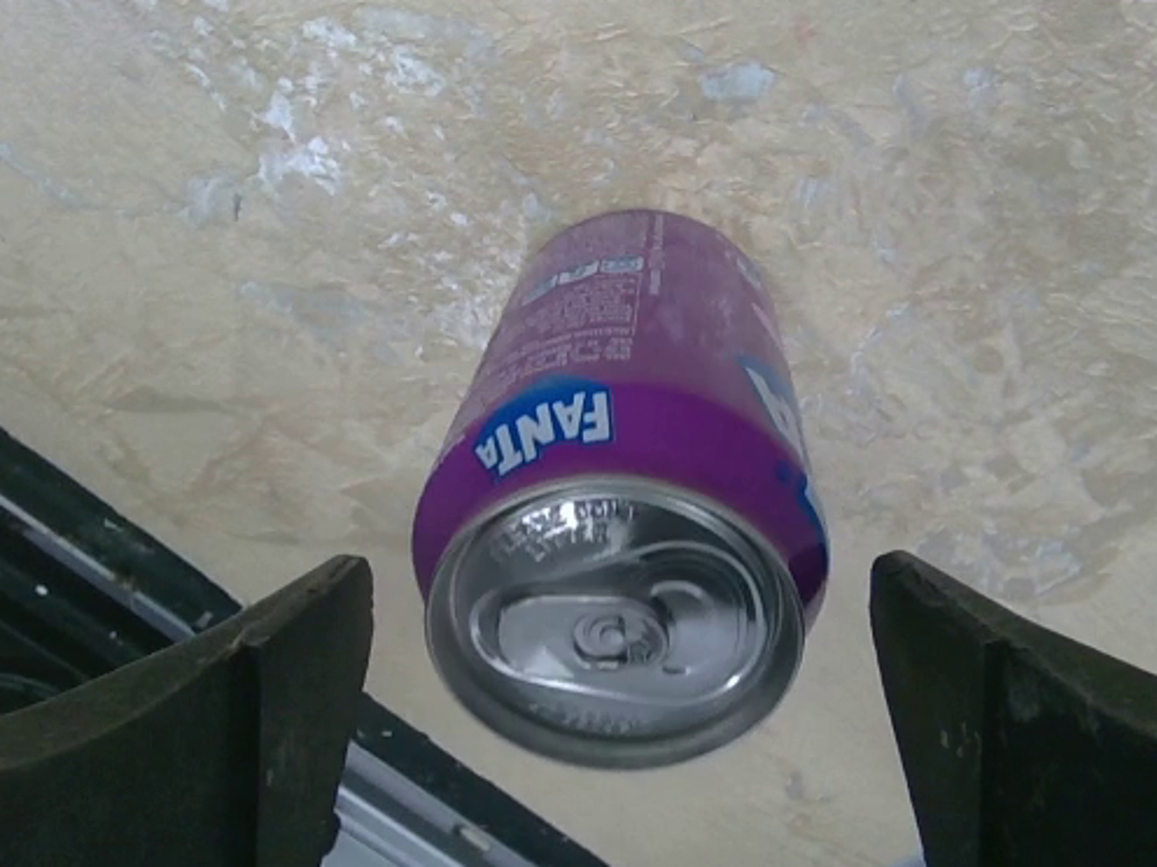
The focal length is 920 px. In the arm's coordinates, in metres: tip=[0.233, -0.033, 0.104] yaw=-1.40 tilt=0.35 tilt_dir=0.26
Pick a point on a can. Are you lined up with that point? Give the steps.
Can: pixel (623, 546)
Spot straight below the gripper: (619, 568)
Error right in the picture ≈ 0.001 m
Error up in the picture ≈ 0.017 m
Picture right, in the arm's axes = (cos(yaw), sin(yaw)) = (cos(-1.40), sin(-1.40)) = (0.170, -0.985)
Picture up, in the arm's axes = (-sin(yaw), cos(yaw)) = (0.985, 0.170)
Move = error right * picture right + error up * picture up = 0.001 * (0.170, -0.985) + 0.017 * (0.985, 0.170) = (0.017, 0.002) m
New position = tip + move = (0.233, -0.033) + (0.017, 0.002) = (0.250, -0.031) m
Distance to move = sqrt(0.017^2 + 0.002^2) = 0.017 m
Lined up (within 0.02 m)? 0.017 < 0.02, so yes
